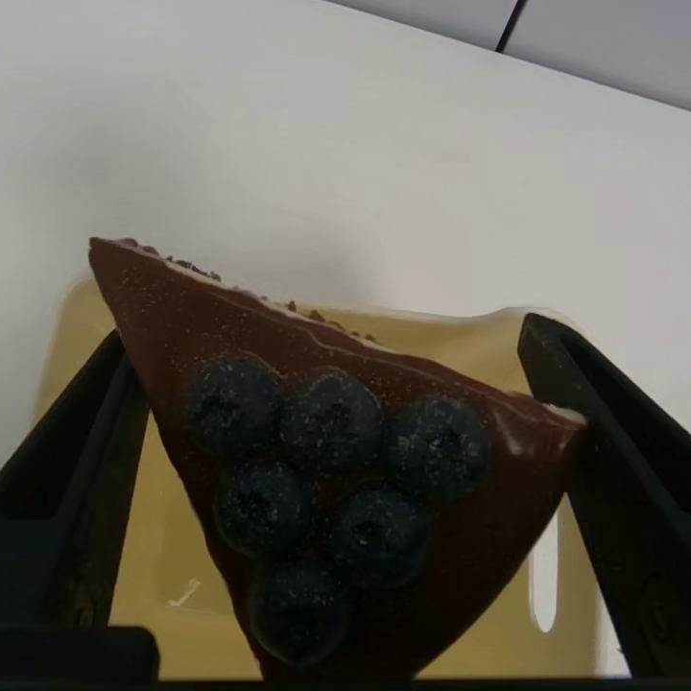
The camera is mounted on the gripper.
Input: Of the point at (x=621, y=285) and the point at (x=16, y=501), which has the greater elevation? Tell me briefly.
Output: The point at (x=16, y=501) is higher.
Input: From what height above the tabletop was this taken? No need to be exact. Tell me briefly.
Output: The camera is at 0.26m.
